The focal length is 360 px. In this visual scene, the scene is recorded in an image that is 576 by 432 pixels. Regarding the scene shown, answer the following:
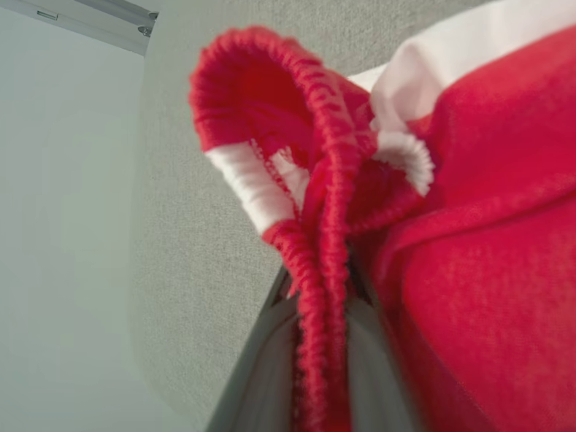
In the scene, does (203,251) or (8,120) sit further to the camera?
(8,120)

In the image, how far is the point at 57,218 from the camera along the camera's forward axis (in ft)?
2.106

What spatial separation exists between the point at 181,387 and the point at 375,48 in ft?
0.987

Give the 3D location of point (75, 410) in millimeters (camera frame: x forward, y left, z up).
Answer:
(614, 358, -329)

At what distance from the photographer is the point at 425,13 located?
14.9 centimetres

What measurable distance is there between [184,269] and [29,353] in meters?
0.455

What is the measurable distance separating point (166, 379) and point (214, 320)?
121 mm

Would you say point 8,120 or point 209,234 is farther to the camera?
point 8,120

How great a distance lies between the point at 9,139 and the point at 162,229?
507 millimetres

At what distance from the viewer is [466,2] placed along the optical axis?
13.4 centimetres

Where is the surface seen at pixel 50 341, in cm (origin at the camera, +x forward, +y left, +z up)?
(60.2, 38.9, -20.6)

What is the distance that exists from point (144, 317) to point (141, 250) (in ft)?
0.248

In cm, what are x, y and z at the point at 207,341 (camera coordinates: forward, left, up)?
(27.7, 6.0, -9.6)

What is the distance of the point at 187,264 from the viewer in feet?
1.025

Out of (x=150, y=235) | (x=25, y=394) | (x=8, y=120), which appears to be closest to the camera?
(x=150, y=235)

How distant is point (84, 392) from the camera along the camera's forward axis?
621 mm

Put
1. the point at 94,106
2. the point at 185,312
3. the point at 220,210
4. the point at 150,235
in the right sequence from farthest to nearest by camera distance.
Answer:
1. the point at 94,106
2. the point at 150,235
3. the point at 185,312
4. the point at 220,210

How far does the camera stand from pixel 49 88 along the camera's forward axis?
736 millimetres

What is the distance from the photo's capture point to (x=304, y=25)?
21.7 centimetres

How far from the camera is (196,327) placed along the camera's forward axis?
29.5 cm

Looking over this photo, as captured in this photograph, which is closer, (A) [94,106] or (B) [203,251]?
(B) [203,251]

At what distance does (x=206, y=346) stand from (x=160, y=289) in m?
0.112

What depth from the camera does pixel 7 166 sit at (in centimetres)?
65.2
